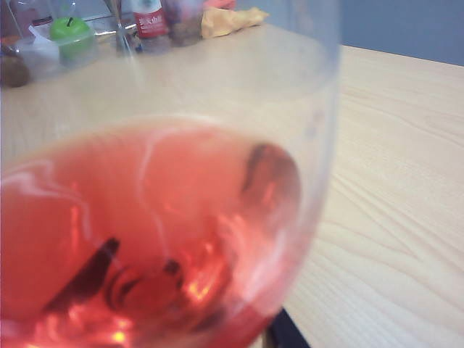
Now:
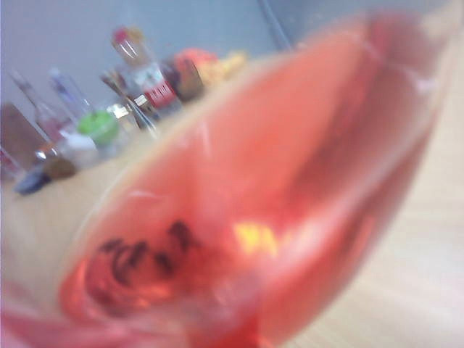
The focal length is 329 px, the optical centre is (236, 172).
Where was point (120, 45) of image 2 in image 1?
out of view
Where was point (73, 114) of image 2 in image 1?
[55, 13]
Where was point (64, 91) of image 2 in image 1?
out of view
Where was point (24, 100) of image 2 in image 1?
out of view
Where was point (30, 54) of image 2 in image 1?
out of view
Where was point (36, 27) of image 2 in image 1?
out of view
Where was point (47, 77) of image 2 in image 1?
out of view
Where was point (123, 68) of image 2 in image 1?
out of view
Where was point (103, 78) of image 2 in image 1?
out of view
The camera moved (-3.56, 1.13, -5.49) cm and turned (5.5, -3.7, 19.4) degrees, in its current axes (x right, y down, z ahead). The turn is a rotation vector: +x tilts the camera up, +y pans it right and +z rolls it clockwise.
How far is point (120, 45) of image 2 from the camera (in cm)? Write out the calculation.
Match in image 1: out of view, so can't triangulate
Depth ≈ 84.9 cm
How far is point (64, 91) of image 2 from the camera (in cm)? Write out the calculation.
Match in image 1: out of view, so can't triangulate
Depth ≈ 95.7 cm
